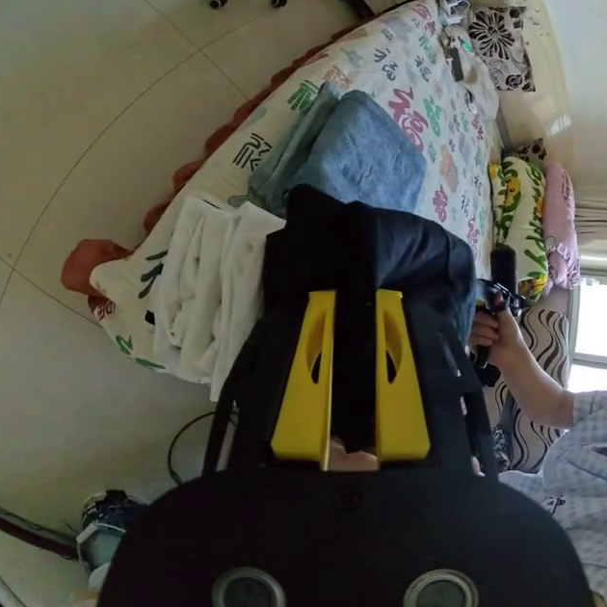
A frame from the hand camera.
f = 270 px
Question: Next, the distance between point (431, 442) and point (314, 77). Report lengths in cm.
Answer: 63.2

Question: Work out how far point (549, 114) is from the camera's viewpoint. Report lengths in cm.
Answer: 110.5

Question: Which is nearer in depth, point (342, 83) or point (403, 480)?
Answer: point (403, 480)

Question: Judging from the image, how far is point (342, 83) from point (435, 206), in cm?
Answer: 51.7

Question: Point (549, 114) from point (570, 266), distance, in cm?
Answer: 118.3

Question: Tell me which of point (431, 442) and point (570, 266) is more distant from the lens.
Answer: point (570, 266)

